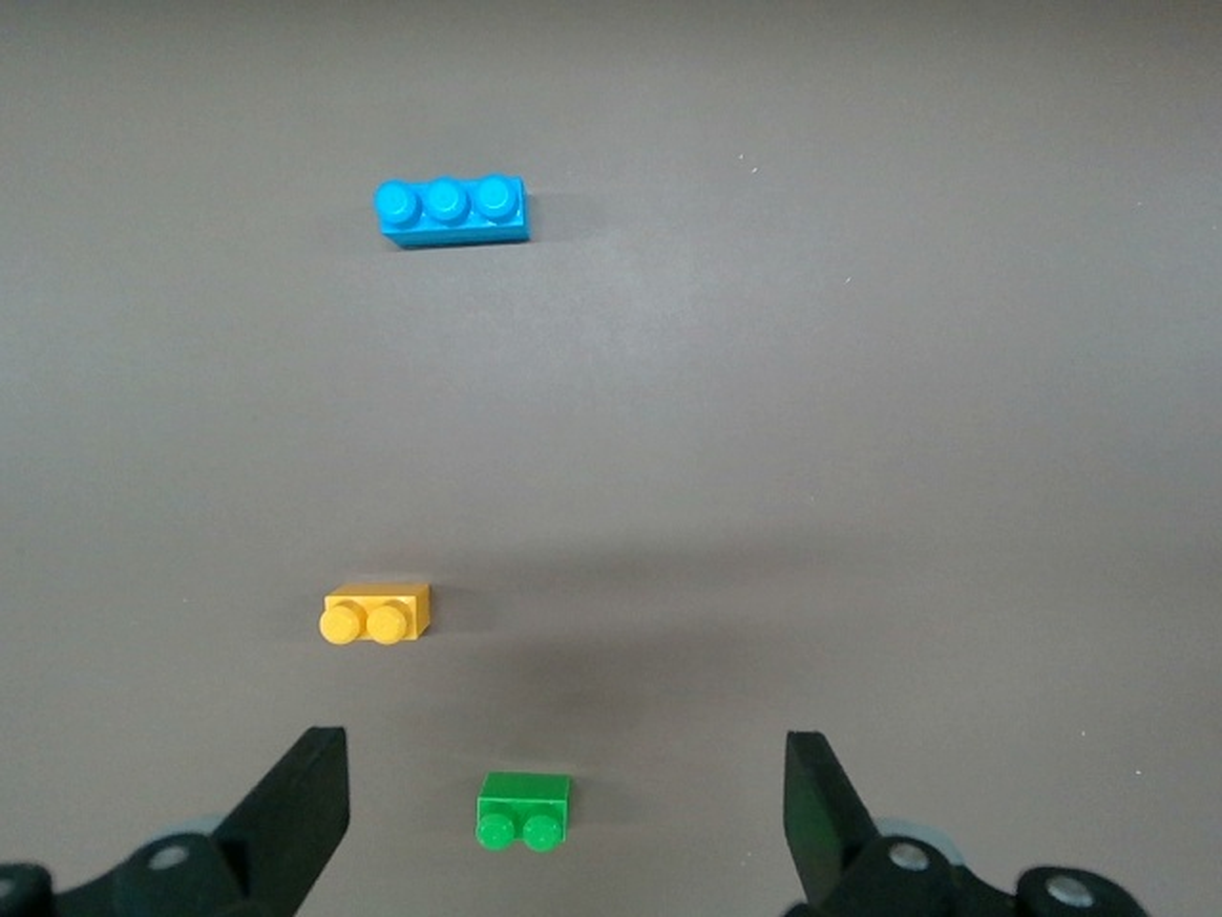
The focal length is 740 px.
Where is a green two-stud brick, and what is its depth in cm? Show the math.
Pixel: (524, 810)
Opposite edges: (476, 810), (567, 814)
Span in pixels = sqrt((567 - 476)^2 + (814 - 810)^2) = 91 px
Real span: about 6.4 cm
Depth = focal length * real span / span in pixels = 740 * 6.4 / 91 = 52.0 cm
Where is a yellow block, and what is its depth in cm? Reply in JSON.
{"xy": [375, 614], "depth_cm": 48.5}
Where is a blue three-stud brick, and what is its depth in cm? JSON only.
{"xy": [453, 207], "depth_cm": 46.5}
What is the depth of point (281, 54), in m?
0.508
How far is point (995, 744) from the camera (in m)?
0.556
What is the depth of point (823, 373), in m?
0.531
